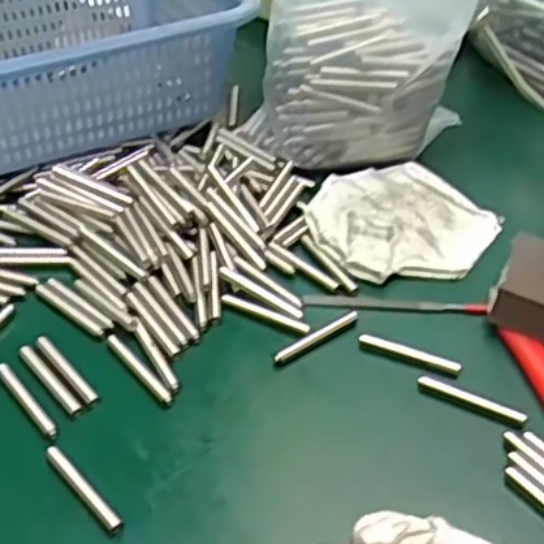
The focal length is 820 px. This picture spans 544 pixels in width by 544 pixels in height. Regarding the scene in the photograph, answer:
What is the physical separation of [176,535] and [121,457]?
0.175 ft

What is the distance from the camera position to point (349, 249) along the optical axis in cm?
51.9

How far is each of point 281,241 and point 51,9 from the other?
0.334 metres

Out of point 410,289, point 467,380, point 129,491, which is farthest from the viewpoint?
point 410,289

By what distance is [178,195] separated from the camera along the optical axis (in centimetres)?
54.2

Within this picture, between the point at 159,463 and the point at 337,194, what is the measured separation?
0.222 metres

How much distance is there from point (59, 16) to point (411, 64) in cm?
34.1

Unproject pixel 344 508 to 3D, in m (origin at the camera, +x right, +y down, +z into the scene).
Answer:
(0.035, 0.115, 0.408)

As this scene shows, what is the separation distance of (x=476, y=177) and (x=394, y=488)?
36.5cm

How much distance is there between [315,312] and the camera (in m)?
0.501

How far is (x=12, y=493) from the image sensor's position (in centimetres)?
40.6

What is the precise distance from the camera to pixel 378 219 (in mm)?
538

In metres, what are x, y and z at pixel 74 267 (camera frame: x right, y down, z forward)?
(-0.126, -0.003, 0.522)

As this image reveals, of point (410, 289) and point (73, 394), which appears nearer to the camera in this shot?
point (73, 394)

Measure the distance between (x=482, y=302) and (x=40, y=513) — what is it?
0.899 ft

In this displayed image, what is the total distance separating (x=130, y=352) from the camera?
1.541 ft

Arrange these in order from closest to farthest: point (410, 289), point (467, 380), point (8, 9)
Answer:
point (467, 380) < point (410, 289) < point (8, 9)

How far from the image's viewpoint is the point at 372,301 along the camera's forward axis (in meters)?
0.506

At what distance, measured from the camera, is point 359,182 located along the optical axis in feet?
1.871

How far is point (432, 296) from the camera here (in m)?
0.510

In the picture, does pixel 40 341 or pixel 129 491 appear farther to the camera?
pixel 40 341

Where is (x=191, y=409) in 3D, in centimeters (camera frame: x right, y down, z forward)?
(-4.3, 7.4, 44.6)

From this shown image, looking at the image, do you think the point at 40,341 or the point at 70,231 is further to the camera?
the point at 70,231
